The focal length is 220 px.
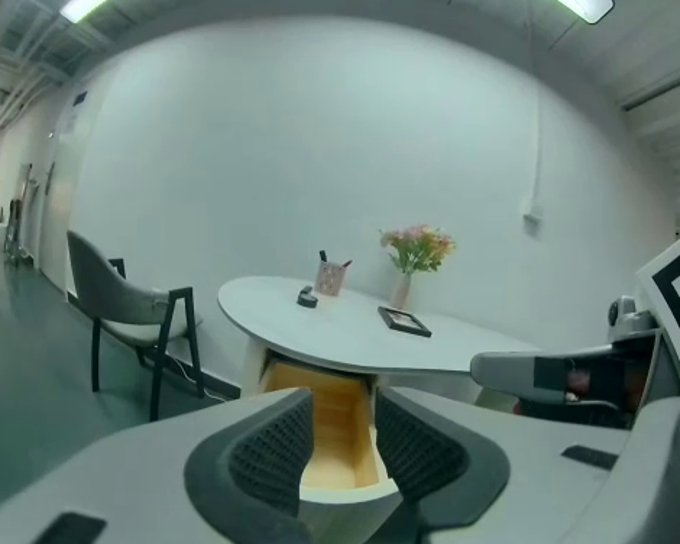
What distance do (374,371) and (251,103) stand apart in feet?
4.481

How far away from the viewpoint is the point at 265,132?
0.986 metres

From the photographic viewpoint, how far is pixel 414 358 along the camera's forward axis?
1.359ft

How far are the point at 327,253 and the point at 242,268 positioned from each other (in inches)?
16.79

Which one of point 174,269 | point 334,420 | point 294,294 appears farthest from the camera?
point 174,269

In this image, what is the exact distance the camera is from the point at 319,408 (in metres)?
0.499

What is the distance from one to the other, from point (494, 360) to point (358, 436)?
1.327ft

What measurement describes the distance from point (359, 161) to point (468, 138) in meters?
0.566

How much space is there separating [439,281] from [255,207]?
93.1cm

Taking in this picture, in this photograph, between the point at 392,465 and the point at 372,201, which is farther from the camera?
the point at 372,201

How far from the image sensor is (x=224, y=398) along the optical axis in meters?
1.055

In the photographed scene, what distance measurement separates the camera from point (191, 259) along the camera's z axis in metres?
1.050

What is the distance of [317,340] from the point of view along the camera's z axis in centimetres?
39.9

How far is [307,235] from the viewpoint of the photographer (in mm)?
990

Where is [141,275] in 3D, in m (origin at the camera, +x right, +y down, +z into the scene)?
(-1.228, 0.007, 1.095)

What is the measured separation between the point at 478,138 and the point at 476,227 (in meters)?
0.472

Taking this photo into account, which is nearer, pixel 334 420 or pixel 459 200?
pixel 334 420

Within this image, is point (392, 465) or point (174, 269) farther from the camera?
point (174, 269)

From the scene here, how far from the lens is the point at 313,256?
3.254 feet

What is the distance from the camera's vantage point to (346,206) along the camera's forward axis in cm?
97.0

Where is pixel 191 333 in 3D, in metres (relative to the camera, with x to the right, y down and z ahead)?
(-0.686, 0.277, 0.884)

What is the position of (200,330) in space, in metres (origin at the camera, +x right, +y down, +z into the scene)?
(-0.766, 0.313, 1.065)

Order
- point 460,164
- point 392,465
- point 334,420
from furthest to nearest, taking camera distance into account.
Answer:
point 460,164 > point 334,420 > point 392,465
